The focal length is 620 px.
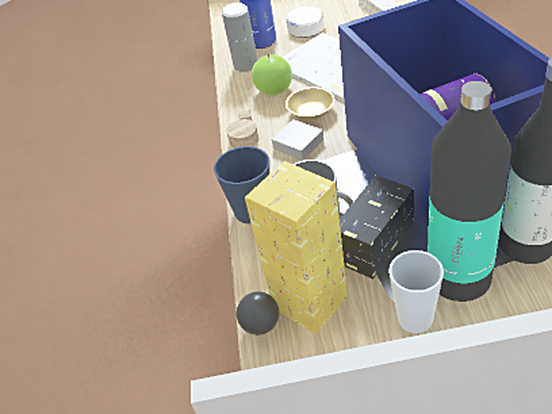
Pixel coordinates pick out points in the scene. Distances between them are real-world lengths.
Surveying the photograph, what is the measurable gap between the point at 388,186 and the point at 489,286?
0.196 metres

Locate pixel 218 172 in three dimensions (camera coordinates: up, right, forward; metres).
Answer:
(0.053, -0.087, 0.950)

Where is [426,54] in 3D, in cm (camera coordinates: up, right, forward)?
(25.8, 25.6, 103.5)

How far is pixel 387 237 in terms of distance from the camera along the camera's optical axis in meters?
0.860

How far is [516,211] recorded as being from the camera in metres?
0.798

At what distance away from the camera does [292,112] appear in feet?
3.726

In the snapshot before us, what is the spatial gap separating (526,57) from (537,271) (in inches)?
11.66

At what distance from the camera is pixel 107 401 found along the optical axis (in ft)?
5.508

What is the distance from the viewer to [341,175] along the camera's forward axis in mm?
1032

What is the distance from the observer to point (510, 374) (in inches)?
21.72

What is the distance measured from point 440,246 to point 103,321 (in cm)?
134.1

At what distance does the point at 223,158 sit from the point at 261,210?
0.275 meters

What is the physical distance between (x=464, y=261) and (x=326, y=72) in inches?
23.61

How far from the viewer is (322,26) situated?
1369mm

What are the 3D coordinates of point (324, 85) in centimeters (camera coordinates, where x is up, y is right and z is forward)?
(23.7, 9.4, 120.8)

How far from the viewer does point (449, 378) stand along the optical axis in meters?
0.542

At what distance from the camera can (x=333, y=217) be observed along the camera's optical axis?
2.413 ft
